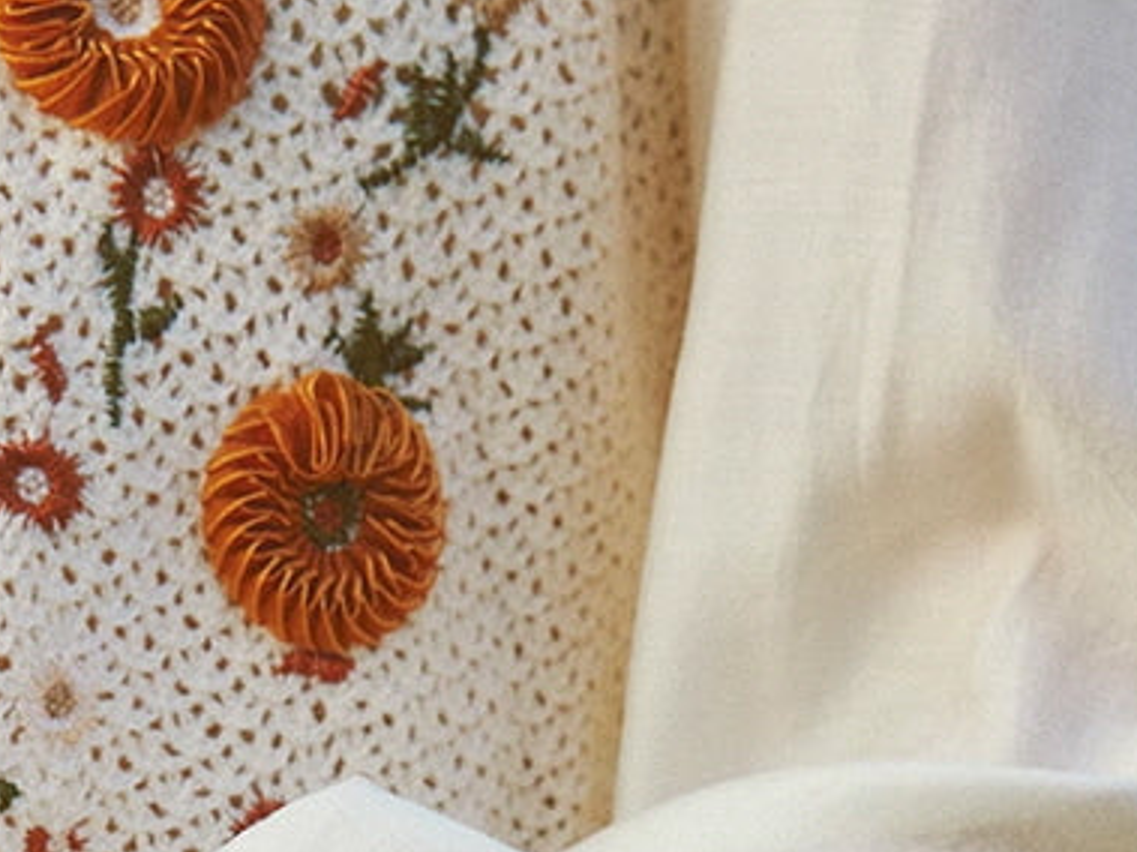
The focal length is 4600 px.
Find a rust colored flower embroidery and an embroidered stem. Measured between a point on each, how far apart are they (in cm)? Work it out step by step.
Rust colored flower embroidery: at (325, 517), depth ~ 86.6 cm
Embroidered stem: at (130, 310), depth ~ 85.6 cm
Gap across the image ~ 5.2 cm
Depth gap = 86.6 - 85.6 = 1.0 cm
Total distance = sqrt(gap across the image**2 + depth gap**2) = sqrt(5.2**2 + 1.0**2) = 5.3 cm
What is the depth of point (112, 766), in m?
0.86
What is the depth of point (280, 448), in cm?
85.8
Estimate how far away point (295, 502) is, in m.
0.86
